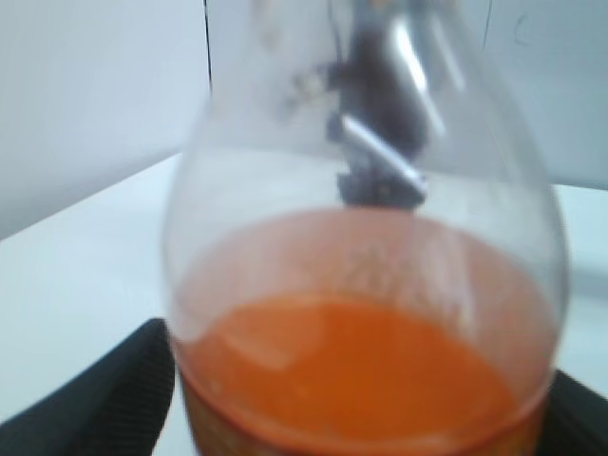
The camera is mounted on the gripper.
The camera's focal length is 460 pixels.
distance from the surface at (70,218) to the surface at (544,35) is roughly fifty-two centimetres
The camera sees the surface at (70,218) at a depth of forty-three centimetres.
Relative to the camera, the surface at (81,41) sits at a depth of fifty-two centimetres.
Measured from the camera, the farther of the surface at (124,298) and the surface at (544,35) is the surface at (544,35).
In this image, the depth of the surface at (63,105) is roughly fifty-one centimetres.
